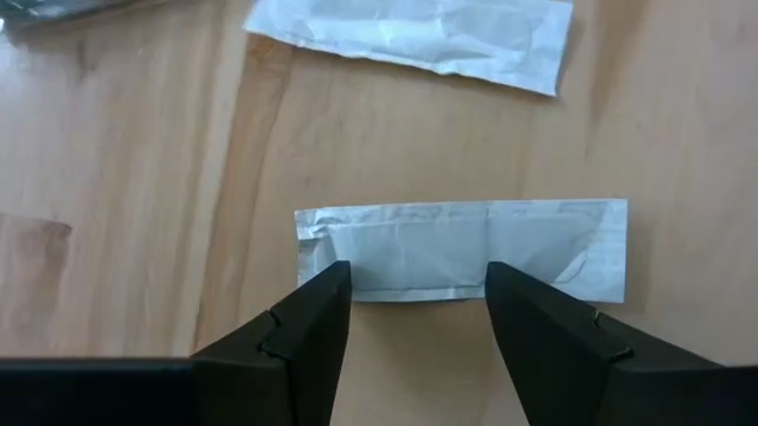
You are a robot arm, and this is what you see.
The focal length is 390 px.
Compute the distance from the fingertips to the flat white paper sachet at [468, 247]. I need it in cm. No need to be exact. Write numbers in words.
two centimetres

